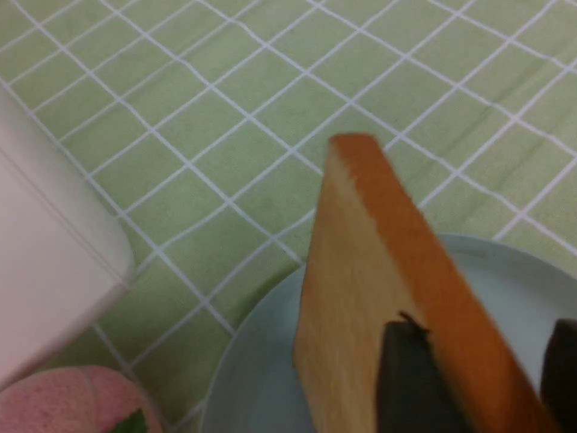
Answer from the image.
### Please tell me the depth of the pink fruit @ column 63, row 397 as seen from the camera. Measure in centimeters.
19.2 centimeters

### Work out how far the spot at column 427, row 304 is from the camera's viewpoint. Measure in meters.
0.106 meters

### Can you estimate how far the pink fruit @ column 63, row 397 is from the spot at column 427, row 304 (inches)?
5.8 inches

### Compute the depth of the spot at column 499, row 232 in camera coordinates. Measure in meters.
0.270 meters

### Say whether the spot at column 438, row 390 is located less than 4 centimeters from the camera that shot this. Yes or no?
no

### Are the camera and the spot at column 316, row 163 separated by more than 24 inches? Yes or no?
no

